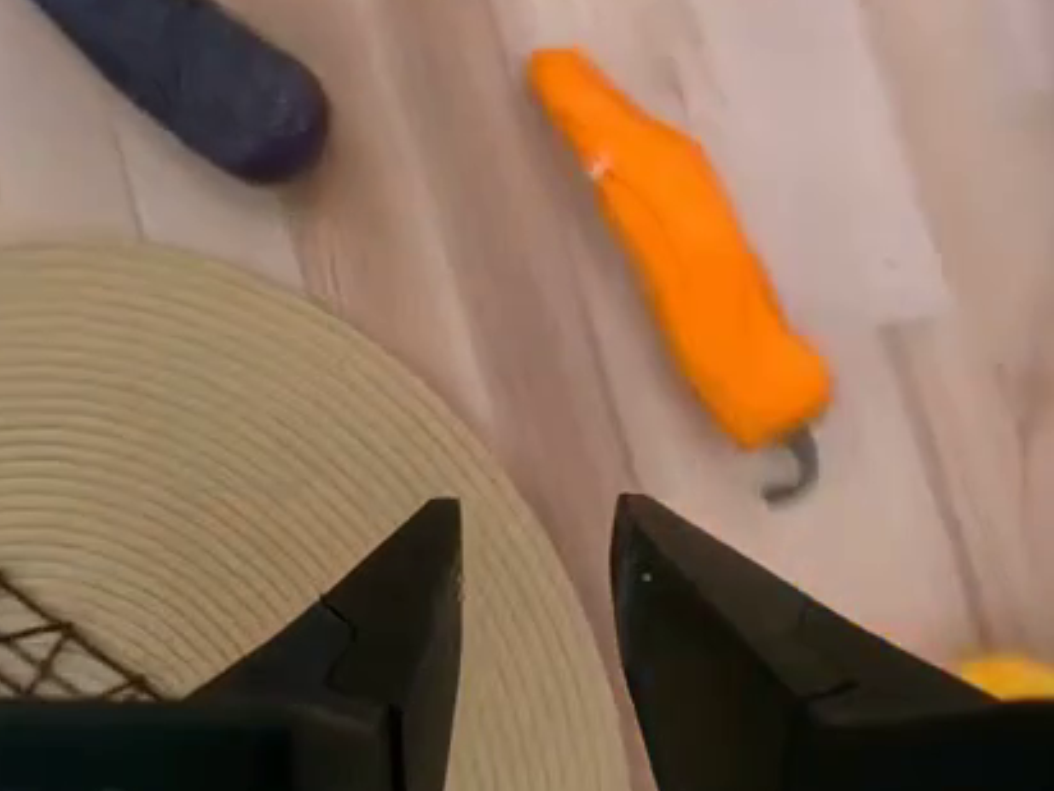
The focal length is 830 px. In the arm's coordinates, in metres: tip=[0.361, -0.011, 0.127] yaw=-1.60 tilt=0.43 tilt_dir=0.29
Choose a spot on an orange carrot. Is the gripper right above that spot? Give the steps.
Orange carrot: pixel (686, 252)
Where the gripper would land: (563, 474)
Error right in the picture ~ 0.032 m
Error up in the picture ~ 0.059 m
Picture right, in the arm's axes = (cos(yaw), sin(yaw)) = (cos(-1.60), sin(-1.60)) = (-0.029, -1.000)
Picture up, in the arm's axes = (-sin(yaw), cos(yaw)) = (1.000, -0.029)
Move = error right * picture right + error up * picture up = 0.032 * (-0.029, -1.000) + 0.059 * (1.000, -0.029) = (0.058, -0.034) m
Goal = tip + move = (0.361, -0.011) + (0.058, -0.034) = (0.419, -0.045) m
Length of the move = sqrt(0.058**2 + (-0.034)**2) = 0.067 m
Lined up (within 0.02 m)? 0.067 >= 0.02, so no
